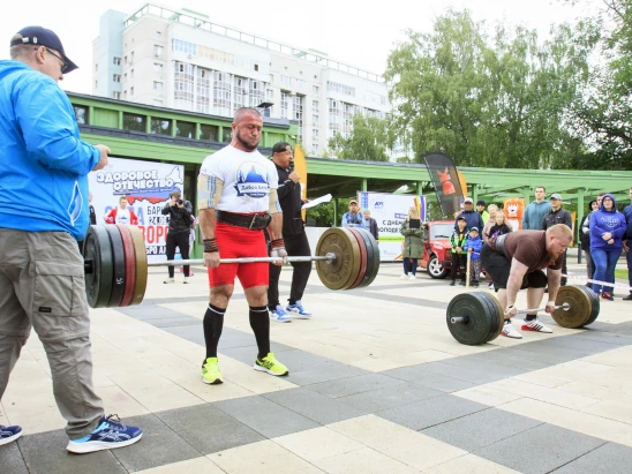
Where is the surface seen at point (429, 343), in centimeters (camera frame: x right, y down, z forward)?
(110, 103, 506)

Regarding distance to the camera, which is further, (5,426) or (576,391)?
(576,391)

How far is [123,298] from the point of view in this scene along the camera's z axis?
2944mm

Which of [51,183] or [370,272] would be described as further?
[370,272]

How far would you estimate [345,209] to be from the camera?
42480 mm

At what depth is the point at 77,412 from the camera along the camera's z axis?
2.45 meters

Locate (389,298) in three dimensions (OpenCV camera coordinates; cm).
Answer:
(119, 99, 845)

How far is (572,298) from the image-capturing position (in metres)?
5.97

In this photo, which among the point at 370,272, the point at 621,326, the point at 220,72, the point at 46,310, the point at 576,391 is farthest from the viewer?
the point at 220,72

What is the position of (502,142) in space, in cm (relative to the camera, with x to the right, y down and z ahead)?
(1132, -575, 3164)

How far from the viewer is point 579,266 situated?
649 inches

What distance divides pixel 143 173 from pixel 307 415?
13.6 metres

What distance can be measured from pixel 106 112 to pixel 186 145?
5.34 m

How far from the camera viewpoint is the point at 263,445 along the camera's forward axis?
2.58 metres

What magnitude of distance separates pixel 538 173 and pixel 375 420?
886 inches

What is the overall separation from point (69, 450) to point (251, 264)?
1.64 metres

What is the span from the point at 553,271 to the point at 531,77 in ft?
98.1

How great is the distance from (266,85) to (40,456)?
251 feet

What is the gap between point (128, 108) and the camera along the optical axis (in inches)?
825

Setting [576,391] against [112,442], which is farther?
[576,391]

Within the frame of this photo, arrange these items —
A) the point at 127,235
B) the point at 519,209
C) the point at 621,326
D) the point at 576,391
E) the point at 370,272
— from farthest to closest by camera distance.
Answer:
the point at 519,209
the point at 621,326
the point at 370,272
the point at 576,391
the point at 127,235

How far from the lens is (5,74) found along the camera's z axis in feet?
8.10

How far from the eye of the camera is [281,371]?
3.80m
